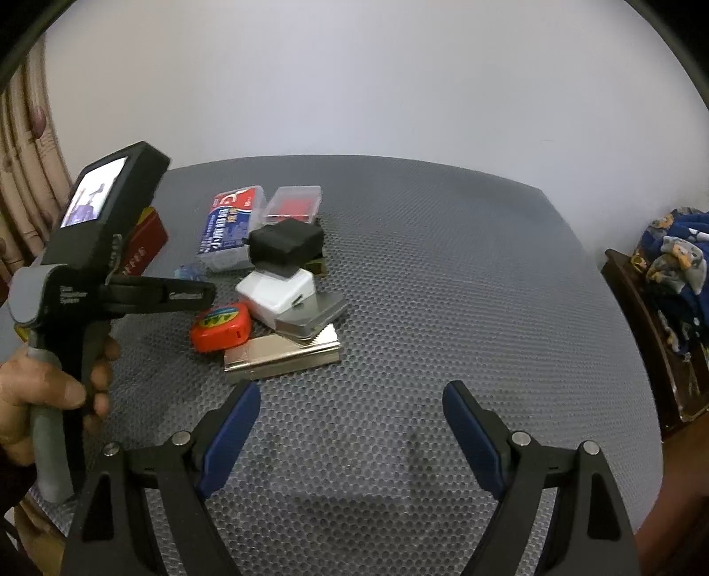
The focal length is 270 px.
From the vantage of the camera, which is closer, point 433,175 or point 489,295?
point 489,295

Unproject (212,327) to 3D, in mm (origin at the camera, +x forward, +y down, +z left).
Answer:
(175, 16, 95)

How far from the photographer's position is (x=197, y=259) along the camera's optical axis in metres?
0.266

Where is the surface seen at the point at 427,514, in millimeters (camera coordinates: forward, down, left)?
(118, 122, -46)

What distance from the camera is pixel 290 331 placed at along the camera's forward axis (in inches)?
7.30

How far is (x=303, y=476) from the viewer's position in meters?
0.139

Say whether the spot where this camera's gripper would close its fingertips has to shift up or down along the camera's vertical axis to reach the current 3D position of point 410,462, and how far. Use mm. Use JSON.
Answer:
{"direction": "down", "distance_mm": 60}

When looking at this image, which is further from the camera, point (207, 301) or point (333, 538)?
point (207, 301)

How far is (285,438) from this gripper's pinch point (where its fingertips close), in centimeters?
7.0

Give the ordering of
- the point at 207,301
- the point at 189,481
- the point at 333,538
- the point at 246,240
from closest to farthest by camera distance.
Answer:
the point at 189,481
the point at 333,538
the point at 207,301
the point at 246,240

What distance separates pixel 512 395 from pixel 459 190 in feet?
1.064

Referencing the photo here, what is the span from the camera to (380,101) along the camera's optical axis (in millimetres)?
368

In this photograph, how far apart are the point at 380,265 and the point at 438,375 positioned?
0.124 m

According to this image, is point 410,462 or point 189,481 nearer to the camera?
point 189,481

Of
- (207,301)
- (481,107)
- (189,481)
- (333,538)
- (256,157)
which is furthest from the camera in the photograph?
(256,157)

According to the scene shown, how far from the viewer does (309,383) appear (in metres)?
0.185

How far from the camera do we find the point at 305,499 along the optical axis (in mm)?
129

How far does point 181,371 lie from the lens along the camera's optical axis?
0.188 metres

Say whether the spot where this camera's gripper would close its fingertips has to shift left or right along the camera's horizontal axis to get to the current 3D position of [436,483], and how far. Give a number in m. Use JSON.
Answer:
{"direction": "right", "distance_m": 0.052}

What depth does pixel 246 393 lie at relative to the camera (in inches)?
3.81

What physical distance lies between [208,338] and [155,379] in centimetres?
7.8

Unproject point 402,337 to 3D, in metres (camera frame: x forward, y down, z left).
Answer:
(0.206, 0.026, -0.042)

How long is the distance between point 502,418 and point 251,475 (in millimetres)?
170

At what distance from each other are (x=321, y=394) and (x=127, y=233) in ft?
0.540

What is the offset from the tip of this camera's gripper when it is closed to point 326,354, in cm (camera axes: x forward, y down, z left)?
(5.4, -0.2, 1.5)

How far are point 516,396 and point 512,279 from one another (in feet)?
0.433

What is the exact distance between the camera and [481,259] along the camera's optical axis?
26.7 cm
